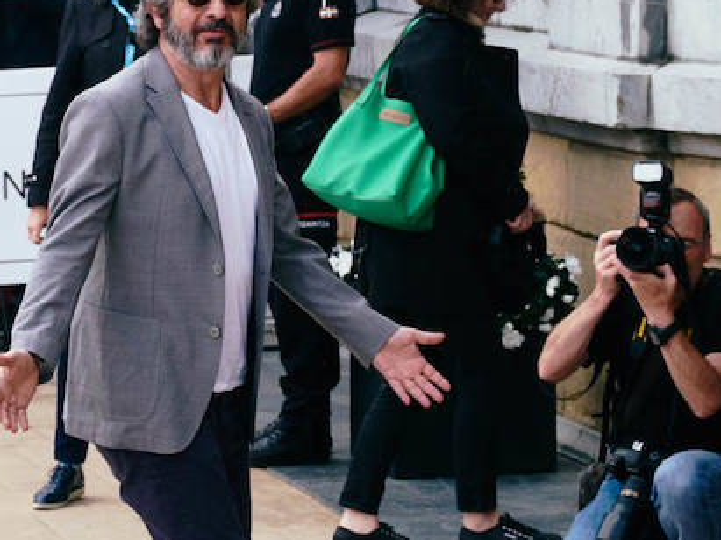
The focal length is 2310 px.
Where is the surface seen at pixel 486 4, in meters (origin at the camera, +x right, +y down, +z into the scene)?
(0.38, -0.79, 6.88)

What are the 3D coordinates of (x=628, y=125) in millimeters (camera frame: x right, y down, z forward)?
(940, -507, 8086)

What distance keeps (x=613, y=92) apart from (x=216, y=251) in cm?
372

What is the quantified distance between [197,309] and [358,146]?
7.76 ft

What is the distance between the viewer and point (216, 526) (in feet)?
15.1

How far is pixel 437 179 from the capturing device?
22.4ft

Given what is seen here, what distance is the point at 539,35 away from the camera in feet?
30.6

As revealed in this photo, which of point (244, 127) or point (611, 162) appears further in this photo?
point (611, 162)

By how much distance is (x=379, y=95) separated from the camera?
274 inches

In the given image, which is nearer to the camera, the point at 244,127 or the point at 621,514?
the point at 244,127

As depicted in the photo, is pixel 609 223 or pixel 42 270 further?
pixel 609 223

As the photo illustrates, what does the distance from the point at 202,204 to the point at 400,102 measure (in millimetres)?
2326

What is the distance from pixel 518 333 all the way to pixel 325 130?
38.6 inches

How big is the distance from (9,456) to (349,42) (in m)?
1.95

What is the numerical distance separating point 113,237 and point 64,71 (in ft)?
8.72

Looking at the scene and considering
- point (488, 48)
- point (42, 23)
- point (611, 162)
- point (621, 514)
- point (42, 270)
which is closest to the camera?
point (42, 270)

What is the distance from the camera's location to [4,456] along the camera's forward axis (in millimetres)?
8353

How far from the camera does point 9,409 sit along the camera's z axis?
443cm

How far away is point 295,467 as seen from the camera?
8.25m

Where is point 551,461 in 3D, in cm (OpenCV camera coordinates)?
(67, 67, 815)

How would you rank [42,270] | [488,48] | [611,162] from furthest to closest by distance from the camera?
[611,162] > [488,48] > [42,270]

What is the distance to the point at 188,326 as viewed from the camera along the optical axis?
4.63m

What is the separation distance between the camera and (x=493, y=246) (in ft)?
22.9
